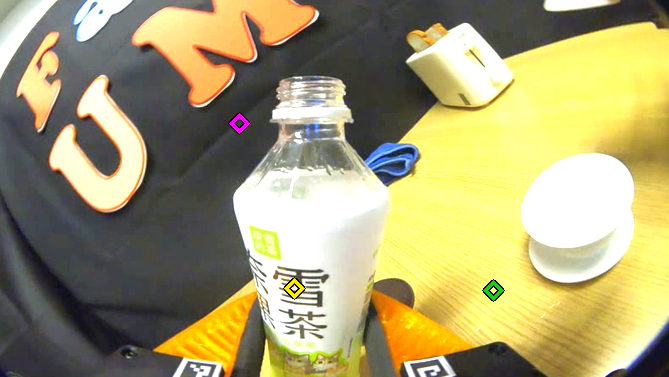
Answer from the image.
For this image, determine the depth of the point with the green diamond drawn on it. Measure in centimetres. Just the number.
17.9
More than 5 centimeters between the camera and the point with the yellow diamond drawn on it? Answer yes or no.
Yes
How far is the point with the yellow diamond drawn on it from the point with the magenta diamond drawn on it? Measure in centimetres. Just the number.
49.4
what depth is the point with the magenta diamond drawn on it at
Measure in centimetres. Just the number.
51.0
